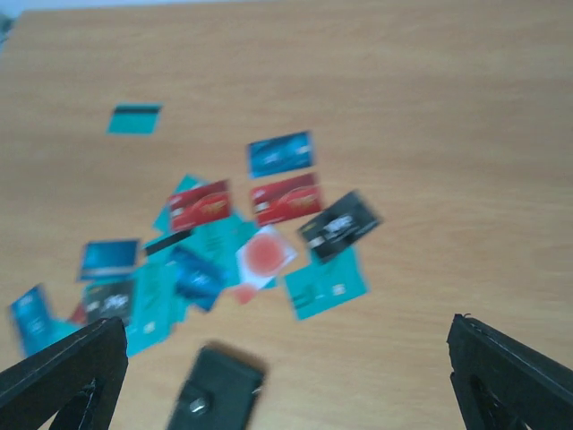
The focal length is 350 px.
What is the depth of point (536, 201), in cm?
37.4
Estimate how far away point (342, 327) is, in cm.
37.5
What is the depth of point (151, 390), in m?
0.398
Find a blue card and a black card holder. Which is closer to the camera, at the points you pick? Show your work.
Blue card: pixel (287, 152), depth ≈ 45.8 cm
Black card holder: pixel (221, 389), depth ≈ 36.7 cm
Depths: 36.7 < 45.8
Closer: black card holder
